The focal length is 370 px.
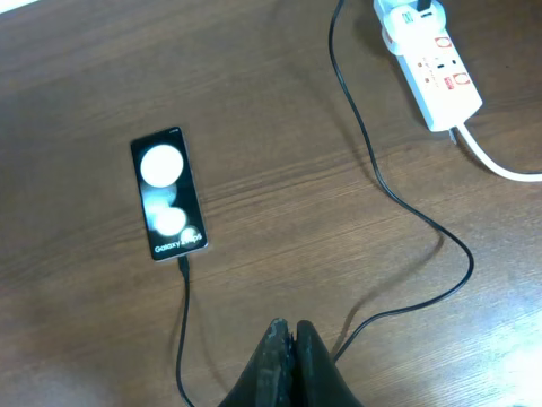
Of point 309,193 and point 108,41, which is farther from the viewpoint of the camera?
point 108,41

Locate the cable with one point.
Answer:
(390, 193)

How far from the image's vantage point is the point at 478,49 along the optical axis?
1.504ft

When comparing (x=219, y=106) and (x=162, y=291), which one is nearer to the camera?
(x=162, y=291)

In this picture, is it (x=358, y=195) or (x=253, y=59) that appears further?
(x=253, y=59)

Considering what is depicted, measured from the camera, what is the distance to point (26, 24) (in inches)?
22.84

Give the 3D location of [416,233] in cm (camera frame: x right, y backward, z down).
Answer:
(16.9, -41.6, 3.5)

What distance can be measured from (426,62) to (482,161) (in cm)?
13.8

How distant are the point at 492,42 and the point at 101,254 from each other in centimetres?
57.2

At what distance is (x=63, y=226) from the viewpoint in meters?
0.487

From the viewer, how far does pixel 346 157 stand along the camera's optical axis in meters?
0.451

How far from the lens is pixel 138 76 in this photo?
20.73 inches

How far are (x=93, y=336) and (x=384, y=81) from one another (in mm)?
477

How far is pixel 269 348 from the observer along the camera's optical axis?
75 millimetres

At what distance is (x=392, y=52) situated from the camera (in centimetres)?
45.1

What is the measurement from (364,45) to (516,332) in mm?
394

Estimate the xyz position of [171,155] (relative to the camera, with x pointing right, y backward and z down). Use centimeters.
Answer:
(-12.8, -48.3, -6.2)

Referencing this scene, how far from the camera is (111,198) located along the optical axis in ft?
1.595
